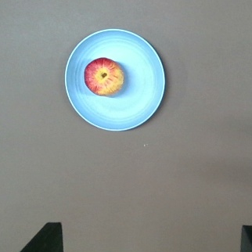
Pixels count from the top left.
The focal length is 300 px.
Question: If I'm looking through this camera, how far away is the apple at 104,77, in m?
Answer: Looks like 0.575 m.

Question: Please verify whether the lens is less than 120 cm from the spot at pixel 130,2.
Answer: Yes.

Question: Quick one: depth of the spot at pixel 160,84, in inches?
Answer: The depth is 23.7 in.

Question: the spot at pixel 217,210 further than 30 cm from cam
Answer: Yes.

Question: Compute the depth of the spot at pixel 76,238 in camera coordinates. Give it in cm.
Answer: Depth: 71.4 cm.

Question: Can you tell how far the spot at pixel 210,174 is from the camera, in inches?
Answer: The camera is 24.8 in from the spot at pixel 210,174.

